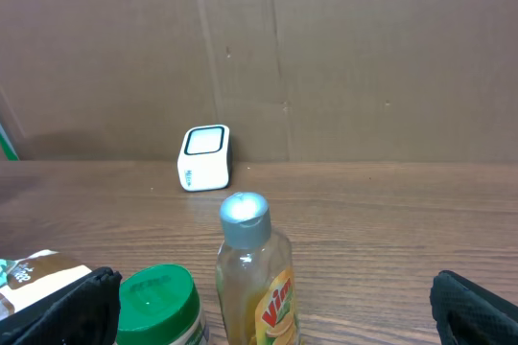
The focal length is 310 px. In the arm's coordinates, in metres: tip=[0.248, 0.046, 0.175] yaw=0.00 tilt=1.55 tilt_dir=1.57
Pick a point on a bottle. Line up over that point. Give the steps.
Bottle: at (254, 273)
Spot straight below the gripper: below the image
Error right in the image ~ -0.024 m
Error up in the image ~ 0.075 m
Image right, in the arm's axes = (cos(yaw), sin(yaw)) = (cos(0.00), sin(0.00)) = (1.000, 0.000)
Image up, in the arm's axes = (-sin(yaw), cos(yaw)) = (0.000, 1.000)
Move = error right * image right + error up * image up = -0.024 * (1.000, 0.000) + 0.075 * (0.000, 1.000) = (-0.024, 0.075) m
Target = tip + move = (0.248, 0.046) + (-0.024, 0.075) = (0.224, 0.121) m
Length of the move = sqrt((-0.024)**2 + 0.075**2) = 0.079 m
Lined up to begin with (within 0.02 m)? 0.079 >= 0.02, so no
